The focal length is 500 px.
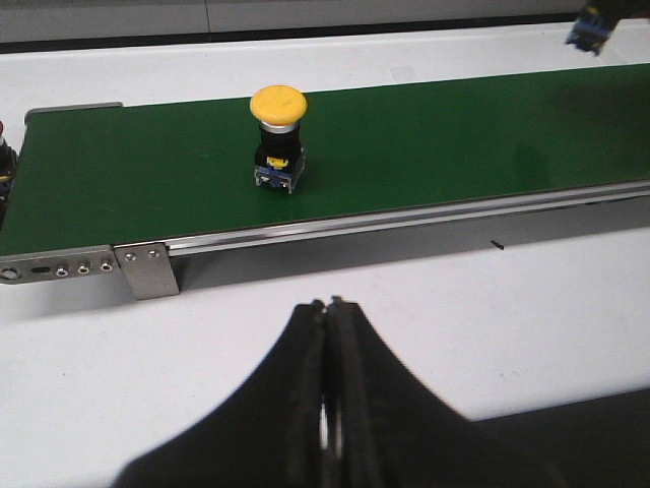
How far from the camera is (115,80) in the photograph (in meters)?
0.561

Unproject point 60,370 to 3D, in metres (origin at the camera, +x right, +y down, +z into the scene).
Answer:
(-0.189, 0.106, 0.357)

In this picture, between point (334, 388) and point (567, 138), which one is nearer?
point (334, 388)

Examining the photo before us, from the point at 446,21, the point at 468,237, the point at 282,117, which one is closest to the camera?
the point at 282,117

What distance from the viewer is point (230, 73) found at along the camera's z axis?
1.909ft

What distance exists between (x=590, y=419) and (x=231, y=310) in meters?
0.274

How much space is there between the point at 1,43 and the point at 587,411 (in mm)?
697

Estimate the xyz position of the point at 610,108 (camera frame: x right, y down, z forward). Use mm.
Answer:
(263, -104, 464)

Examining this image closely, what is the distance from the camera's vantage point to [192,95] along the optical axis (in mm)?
555

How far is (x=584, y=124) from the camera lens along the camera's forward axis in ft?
1.469

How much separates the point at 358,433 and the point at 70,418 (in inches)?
13.23

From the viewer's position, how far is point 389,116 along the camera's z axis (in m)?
0.443

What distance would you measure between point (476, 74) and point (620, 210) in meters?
0.234

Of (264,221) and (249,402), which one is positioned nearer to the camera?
(249,402)

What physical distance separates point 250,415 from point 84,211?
33.3cm

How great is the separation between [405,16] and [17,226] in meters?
0.513

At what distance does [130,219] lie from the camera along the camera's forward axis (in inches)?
14.07

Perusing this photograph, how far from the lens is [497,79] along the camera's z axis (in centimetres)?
48.3

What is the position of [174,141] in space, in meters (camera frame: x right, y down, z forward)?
(-0.124, -0.065, 0.409)

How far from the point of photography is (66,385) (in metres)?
0.351

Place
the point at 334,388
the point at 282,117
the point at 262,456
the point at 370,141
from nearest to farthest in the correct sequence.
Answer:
the point at 262,456 → the point at 334,388 → the point at 282,117 → the point at 370,141

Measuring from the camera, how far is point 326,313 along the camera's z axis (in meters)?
0.117

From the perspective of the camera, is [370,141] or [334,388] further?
[370,141]
